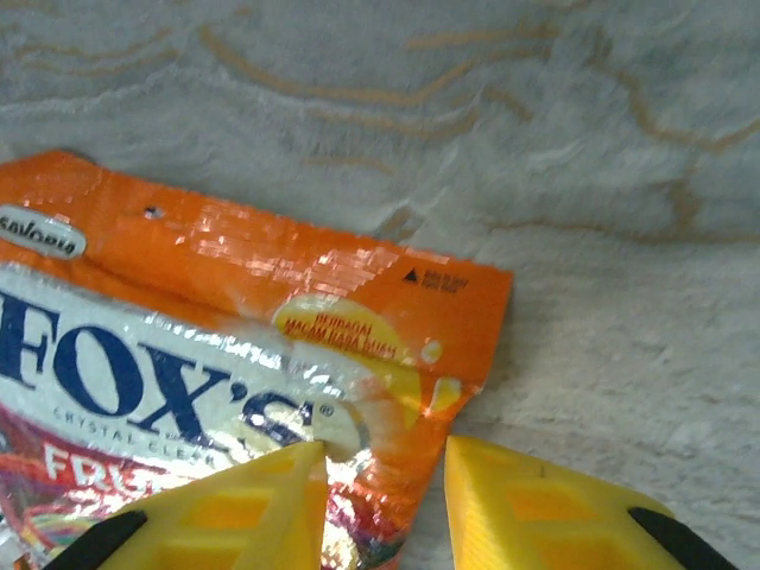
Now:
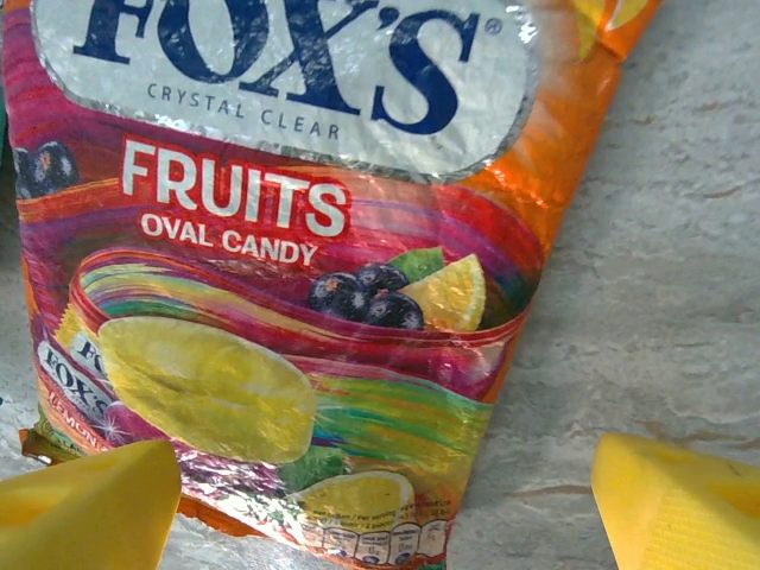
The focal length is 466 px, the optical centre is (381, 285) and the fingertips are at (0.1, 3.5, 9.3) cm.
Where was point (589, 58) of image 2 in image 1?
[414, 430]
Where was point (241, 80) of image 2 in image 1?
[128, 418]
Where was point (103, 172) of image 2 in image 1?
[31, 455]
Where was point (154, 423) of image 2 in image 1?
out of view
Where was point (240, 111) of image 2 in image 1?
[131, 439]
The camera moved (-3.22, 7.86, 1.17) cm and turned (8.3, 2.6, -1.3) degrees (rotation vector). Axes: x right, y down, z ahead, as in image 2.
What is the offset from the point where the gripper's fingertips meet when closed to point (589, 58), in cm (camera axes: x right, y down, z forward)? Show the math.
Same point in image 1: (414, 430)
Lens distortion: small
Without the rotation = (414, 430) rotated by (-8.3, -2.6, 1.3) degrees = (390, 508)
Disparity in y = 508 − 58 = 450 px
Pixels from centre = 508 − 285 = 223 px
Depth = (focal length × move down − pixels from centre × move ahead) ÷ disparity = (466 × 7.86 − 223 × 1.17) ÷ 450 = (3662.76 − 260.91) ÷ 450 = 3401.85 ÷ 450 = 7.6 cm
Right of the camera = (x − centre x) × depth ÷ focal length = (589 − 381) × 7.6 ÷ 466 = 3.4 cm
Down from the camera = (y − centre y) × depth ÷ focal length = (58 − 285) × 7.6 ÷ 466 = -3.7 cm
Offset = (right, down, depth) − fingertips = (3.4, -3.7, 7.6) − (0.1, 3.5, 9.3) = (3.3, -7.2, -1.7) cm
Would the fingertips close on that exact spot? no
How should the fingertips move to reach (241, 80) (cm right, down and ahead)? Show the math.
Same point in image 1: (128, 418)
Lens distortion: small
Without the rotation = (128, 418) rotated by (-8.3, -2.6, 1.3) degrees = (81, 493)
Disparity in y = 493 − 80 = 413 px
Pixels from centre = 493 − 285 = 208 px
Depth = (focal length × move down − pixels from centre × move ahead) ÷ disparity = (466 × 7.86 − 208 × 1.17) ÷ 413 = (3662.76 − 243.36) ÷ 413 = 3419.4 ÷ 413 = 8.3 cm
Right of the camera = (x − centre x) × depth ÷ focal length = (241 − 381) × 8.3 ÷ 466 = -2.5 cm
Down from the camera = (y − centre y) × depth ÷ focal length = (80 − 285) × 8.3 ÷ 466 = -3.7 cm
Offset = (right, down, depth) − fingertips = (-2.5, -3.7, 8.3) − (0.1, 3.5, 9.3) = (-2.6, -7.2, -1.0) cm
Would the fingertips close on that exact spot? no
